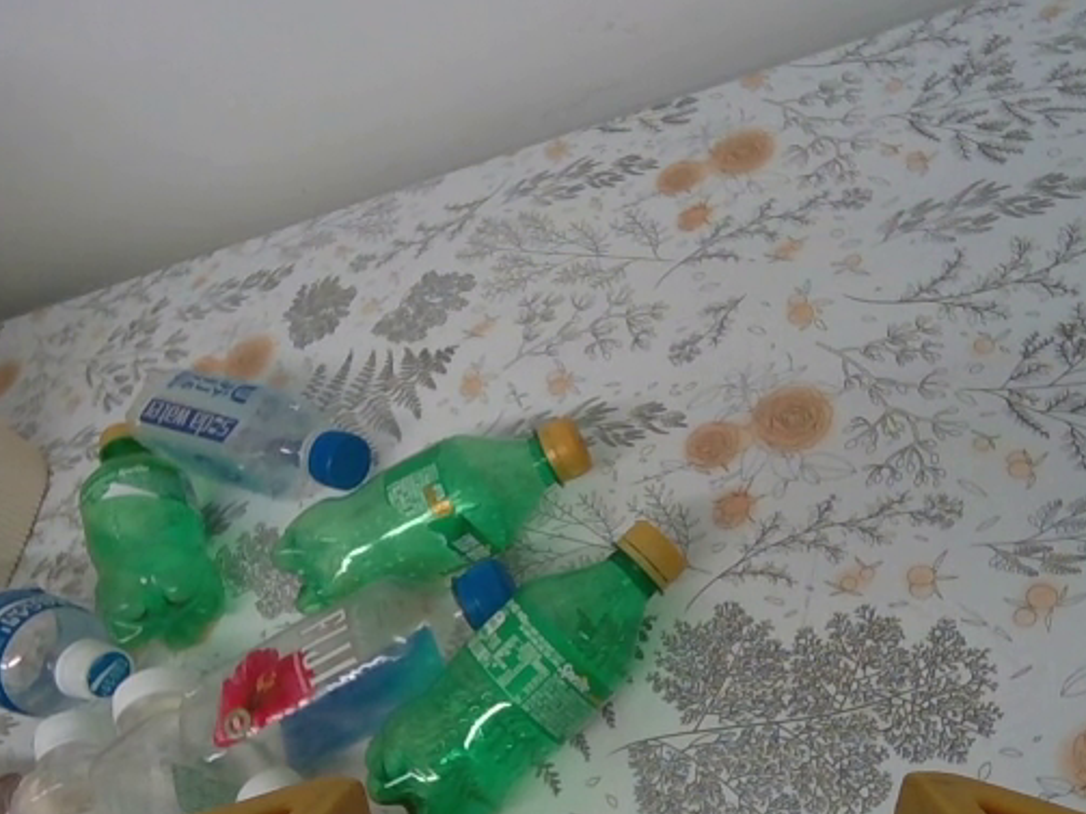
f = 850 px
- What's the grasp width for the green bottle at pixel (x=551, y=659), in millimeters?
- around 58 millimeters
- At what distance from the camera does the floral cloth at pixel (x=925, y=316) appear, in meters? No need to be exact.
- around 0.42 meters
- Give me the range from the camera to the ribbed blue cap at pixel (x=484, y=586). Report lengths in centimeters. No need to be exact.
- around 39 centimeters
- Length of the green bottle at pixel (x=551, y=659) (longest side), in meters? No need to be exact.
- around 0.15 meters
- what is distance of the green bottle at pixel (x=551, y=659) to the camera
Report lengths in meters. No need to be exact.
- around 0.34 meters
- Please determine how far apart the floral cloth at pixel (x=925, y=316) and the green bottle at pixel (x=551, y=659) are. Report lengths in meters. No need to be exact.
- around 0.25 meters
